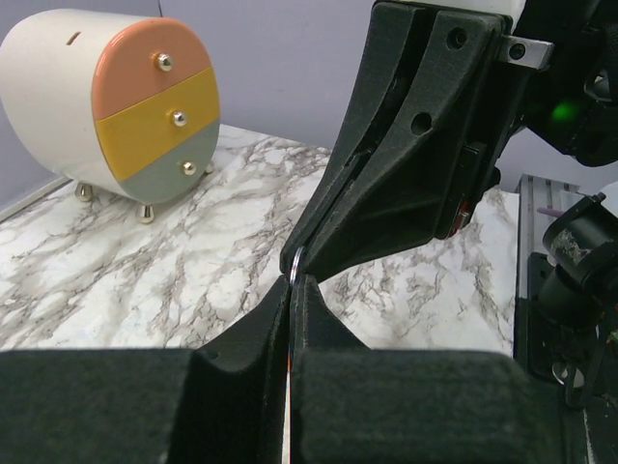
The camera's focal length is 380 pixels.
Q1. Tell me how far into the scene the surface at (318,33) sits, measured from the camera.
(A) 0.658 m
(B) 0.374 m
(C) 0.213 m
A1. A

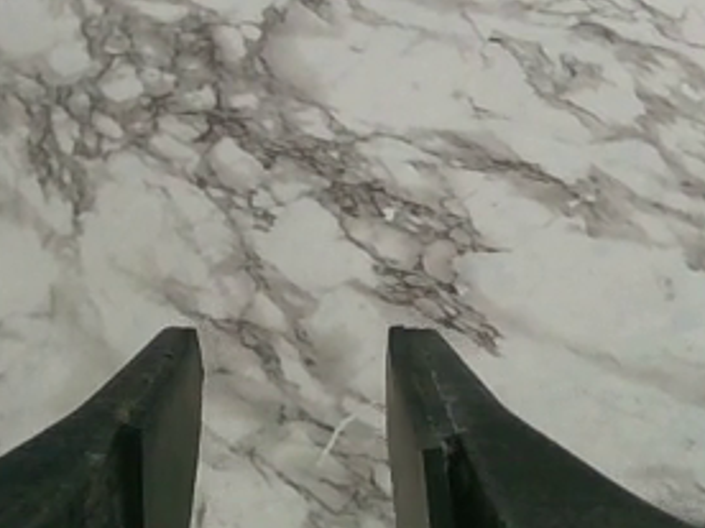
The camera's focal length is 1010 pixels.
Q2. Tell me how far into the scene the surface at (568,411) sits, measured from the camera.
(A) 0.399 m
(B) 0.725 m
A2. A

